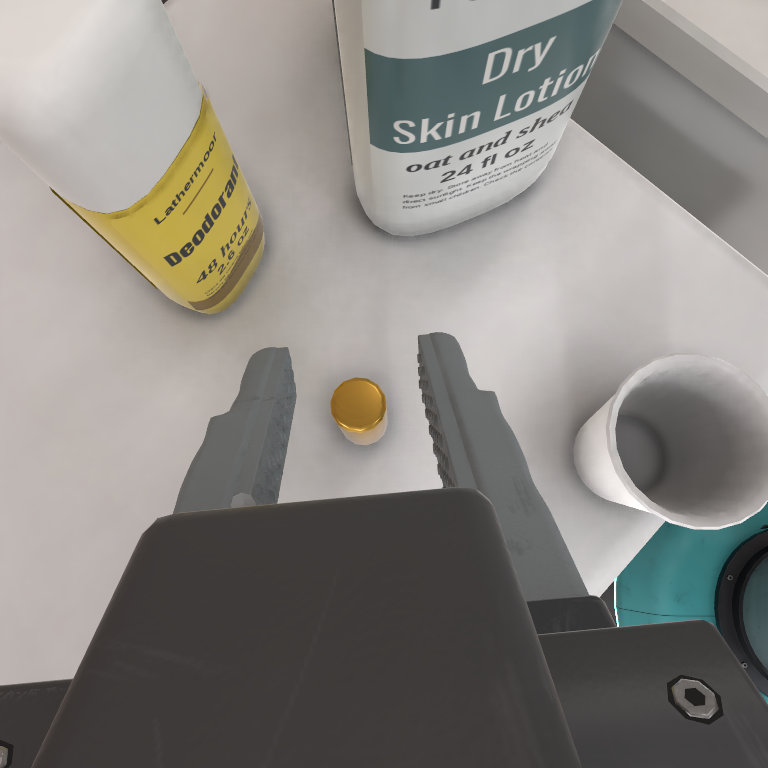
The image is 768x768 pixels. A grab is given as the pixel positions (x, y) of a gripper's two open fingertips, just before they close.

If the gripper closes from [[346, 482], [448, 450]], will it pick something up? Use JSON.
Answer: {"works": false, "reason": "slips"}

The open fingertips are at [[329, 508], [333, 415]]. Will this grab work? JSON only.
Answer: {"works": false, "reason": "finger_hits_object"}

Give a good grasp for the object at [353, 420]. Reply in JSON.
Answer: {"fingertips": [[313, 435], [413, 402]]}

